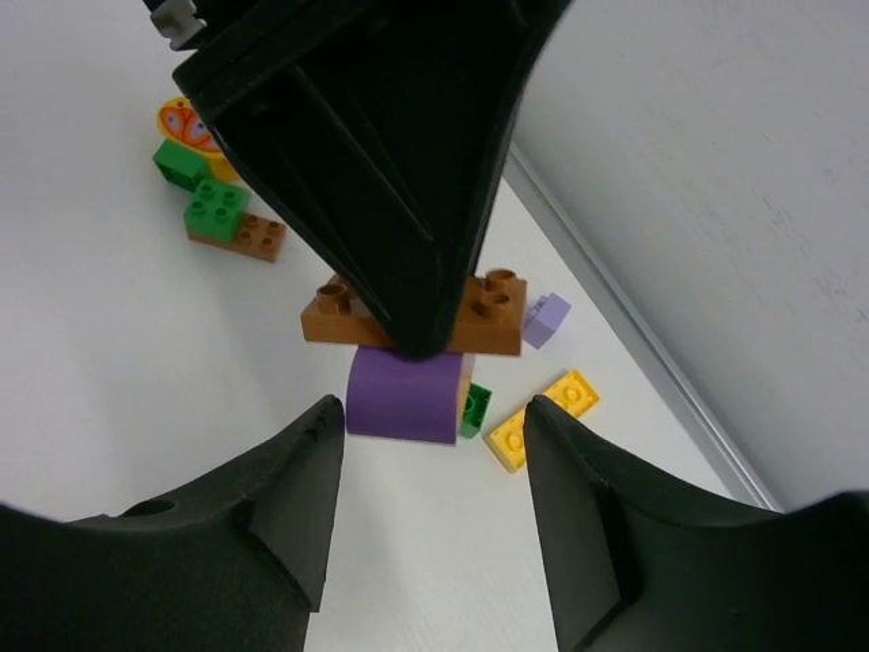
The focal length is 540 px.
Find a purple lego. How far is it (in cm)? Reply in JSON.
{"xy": [545, 318], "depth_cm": 40.5}
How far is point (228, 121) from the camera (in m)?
0.106
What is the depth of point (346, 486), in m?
0.337
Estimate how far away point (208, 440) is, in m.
0.326
